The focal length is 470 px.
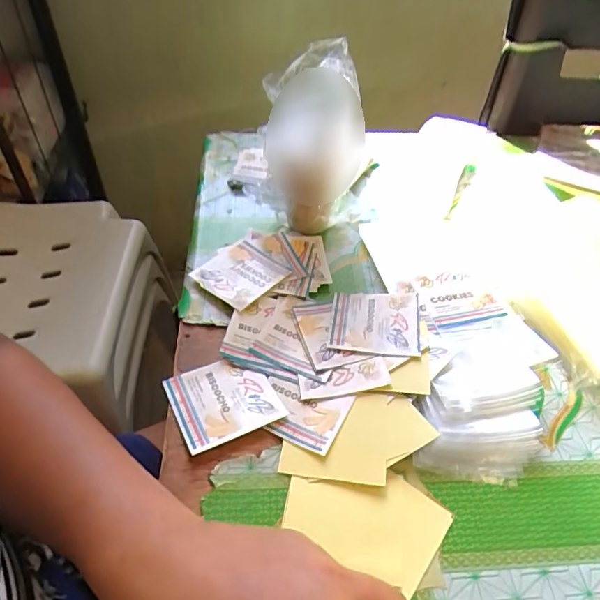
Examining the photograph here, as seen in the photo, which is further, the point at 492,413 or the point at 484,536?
the point at 492,413

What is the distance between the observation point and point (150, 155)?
1.09 m

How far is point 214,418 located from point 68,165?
32.17 inches

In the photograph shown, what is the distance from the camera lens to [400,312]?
41.0 cm

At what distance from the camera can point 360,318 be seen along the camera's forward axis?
1.347 ft

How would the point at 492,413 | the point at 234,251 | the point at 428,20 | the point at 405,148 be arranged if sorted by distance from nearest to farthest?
the point at 492,413, the point at 234,251, the point at 405,148, the point at 428,20

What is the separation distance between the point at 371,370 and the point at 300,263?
0.14m

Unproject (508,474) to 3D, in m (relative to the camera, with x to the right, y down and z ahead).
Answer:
(0.146, 0.123, 0.328)

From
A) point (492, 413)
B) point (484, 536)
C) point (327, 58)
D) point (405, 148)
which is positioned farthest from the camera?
point (405, 148)

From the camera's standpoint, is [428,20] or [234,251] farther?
[428,20]

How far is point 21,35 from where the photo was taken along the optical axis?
2.353 ft

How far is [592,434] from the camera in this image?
0.35m

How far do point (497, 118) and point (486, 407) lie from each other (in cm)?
48.7

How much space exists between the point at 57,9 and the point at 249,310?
1.08 m

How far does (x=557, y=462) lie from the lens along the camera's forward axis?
13.31 inches

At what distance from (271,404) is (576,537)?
0.22 meters

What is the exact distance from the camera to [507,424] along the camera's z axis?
0.34m

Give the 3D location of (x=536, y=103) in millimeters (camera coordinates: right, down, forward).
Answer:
(338, -281, 669)

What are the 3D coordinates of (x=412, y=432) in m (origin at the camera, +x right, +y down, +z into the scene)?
(0.080, 0.095, 0.332)

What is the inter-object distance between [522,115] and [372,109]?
1.291 ft

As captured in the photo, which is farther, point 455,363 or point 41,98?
point 41,98

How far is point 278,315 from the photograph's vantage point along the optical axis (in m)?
0.41

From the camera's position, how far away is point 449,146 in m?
0.61
